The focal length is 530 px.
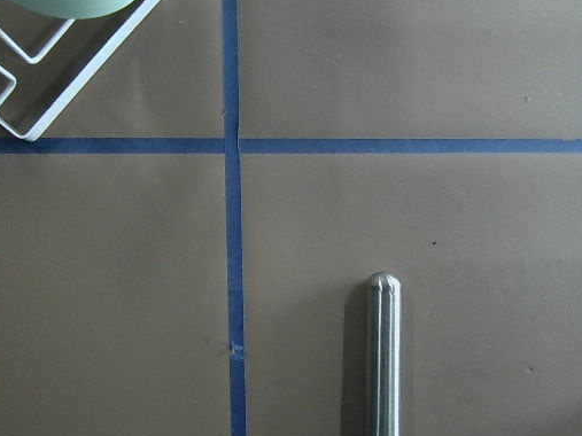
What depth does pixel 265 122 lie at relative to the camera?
35.3 cm

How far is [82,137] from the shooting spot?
1.125 feet

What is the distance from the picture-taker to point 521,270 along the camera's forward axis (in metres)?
0.368

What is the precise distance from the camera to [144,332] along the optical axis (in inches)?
13.56

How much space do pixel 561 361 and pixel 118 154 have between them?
0.335m

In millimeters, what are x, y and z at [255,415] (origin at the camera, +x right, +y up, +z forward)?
(-23, -131, 350)

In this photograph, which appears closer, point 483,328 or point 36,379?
point 36,379

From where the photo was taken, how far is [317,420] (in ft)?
1.160

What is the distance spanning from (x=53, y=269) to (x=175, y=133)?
0.114 m

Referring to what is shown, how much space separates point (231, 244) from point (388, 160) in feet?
0.393

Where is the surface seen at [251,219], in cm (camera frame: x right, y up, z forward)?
(-2.5, -0.1, 35.2)

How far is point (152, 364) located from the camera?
345 millimetres

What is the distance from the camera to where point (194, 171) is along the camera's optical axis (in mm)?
349

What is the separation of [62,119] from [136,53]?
0.203 ft

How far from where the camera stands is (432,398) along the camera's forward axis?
0.361 metres

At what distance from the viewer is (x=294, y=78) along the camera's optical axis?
356mm

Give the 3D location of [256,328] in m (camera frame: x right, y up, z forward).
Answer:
(-0.023, -0.073, 0.351)

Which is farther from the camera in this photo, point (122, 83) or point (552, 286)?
point (552, 286)

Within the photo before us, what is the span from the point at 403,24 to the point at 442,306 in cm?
19.4

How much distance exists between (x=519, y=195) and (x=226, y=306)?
216mm
